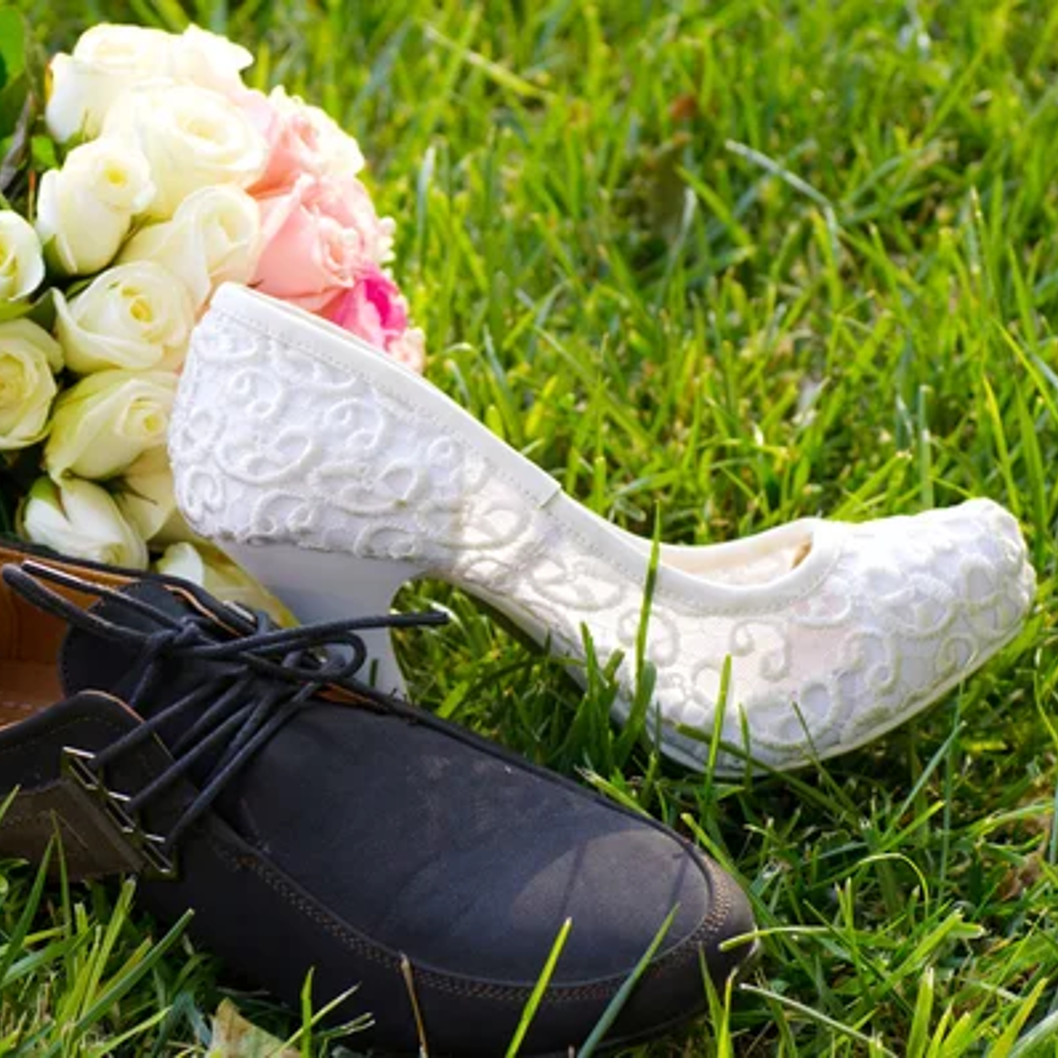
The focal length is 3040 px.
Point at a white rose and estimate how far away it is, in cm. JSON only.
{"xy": [166, 54], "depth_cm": 92.6}
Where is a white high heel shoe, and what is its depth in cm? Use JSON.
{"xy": [562, 567], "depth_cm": 86.3}
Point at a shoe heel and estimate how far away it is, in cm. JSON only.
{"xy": [333, 594], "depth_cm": 86.9}
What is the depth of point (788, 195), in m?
1.17
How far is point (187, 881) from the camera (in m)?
0.80
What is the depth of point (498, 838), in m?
0.79
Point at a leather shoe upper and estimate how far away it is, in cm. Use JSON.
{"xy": [245, 788], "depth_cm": 80.1}
